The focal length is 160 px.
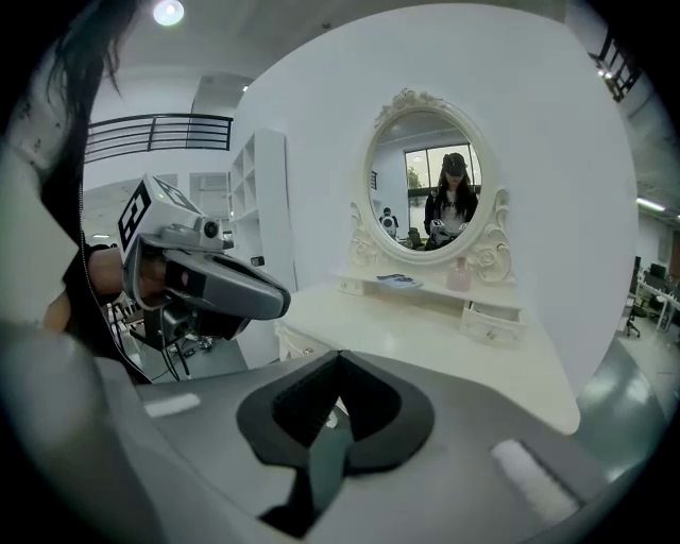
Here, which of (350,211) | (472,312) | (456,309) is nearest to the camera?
(472,312)

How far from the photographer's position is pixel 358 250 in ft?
2.482

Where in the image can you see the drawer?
[493,323]

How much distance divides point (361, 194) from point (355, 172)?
116 mm

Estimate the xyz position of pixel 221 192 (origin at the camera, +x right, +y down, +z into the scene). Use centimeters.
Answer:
(-232.4, -152.5, 254.5)

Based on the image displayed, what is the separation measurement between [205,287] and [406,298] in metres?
0.650

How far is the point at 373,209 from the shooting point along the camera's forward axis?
0.697 m

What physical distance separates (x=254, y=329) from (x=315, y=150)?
164.8cm

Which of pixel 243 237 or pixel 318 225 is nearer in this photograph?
pixel 318 225

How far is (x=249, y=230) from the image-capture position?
1608mm

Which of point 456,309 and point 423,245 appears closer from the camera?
point 456,309

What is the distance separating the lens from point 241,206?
1.480m

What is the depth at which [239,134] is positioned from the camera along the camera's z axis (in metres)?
1.781

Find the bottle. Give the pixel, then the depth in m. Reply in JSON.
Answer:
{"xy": [459, 275], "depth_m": 0.427}

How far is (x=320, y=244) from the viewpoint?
1017mm

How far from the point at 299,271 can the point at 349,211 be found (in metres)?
0.713

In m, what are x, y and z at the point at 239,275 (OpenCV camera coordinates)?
(-0.075, 0.004, 0.109)

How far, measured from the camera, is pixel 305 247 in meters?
1.151

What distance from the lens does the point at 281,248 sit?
1214mm
